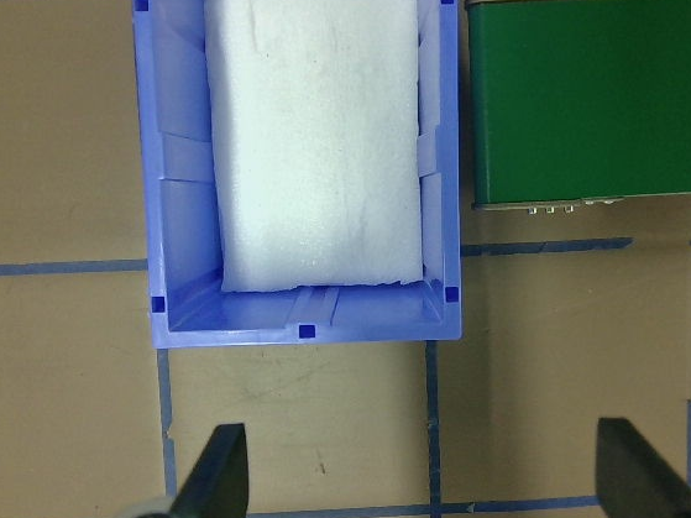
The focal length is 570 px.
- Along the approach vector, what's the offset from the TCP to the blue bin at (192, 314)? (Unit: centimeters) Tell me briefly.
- 24.4cm ahead.
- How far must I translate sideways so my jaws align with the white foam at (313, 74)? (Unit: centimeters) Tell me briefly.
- Estimate: 6.3cm left.
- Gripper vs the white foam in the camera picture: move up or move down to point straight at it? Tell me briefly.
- Up, toward the white foam.
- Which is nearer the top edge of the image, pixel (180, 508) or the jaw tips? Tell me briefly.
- The jaw tips are closer to the top edge than pixel (180, 508).
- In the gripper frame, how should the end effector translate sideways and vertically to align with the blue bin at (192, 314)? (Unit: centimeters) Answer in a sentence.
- It's 14.3cm left and 3.0cm down.
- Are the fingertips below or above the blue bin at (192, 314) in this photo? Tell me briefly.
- In the photo, the fingertips are below the blue bin at (192, 314).
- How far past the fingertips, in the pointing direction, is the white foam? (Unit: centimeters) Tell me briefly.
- The white foam: 32.4cm.
